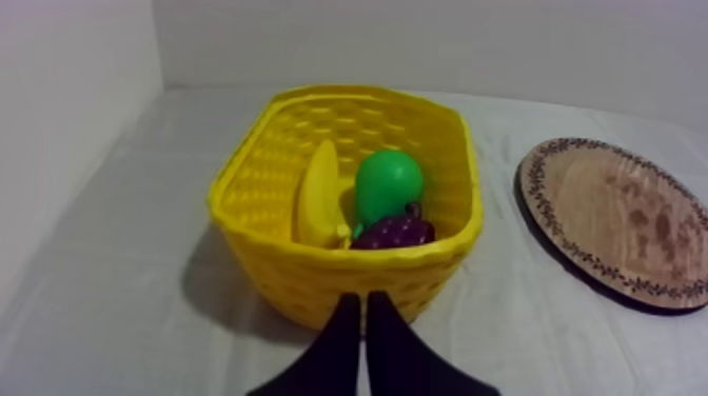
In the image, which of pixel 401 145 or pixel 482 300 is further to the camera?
pixel 401 145

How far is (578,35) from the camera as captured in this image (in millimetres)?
570

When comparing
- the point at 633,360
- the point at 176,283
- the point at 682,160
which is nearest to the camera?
the point at 633,360

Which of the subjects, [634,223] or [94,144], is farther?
[94,144]

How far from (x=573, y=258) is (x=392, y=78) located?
1.367ft

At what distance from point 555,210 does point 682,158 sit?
36.1cm

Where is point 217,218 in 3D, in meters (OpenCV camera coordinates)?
(-0.084, 0.010, 0.243)

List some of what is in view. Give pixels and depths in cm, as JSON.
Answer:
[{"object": "yellow basket", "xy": [316, 278], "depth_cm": 23.3}, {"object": "green pear", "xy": [390, 184], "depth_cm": 36.5}, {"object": "banana", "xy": [319, 197], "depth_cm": 35.5}, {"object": "round wooden board", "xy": [623, 219], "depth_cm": 40.0}]

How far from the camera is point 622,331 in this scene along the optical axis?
0.29 meters

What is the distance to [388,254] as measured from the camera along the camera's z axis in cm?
22.3

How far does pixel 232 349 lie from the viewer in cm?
29.2

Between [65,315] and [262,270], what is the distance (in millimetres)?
227

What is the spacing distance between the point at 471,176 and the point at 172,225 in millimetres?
301

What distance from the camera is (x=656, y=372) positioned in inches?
9.99

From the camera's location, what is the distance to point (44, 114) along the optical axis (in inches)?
13.98

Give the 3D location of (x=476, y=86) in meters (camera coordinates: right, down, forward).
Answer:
(0.206, -0.192, 0.641)

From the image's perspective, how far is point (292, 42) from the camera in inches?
24.23

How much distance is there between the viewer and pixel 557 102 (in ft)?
2.10
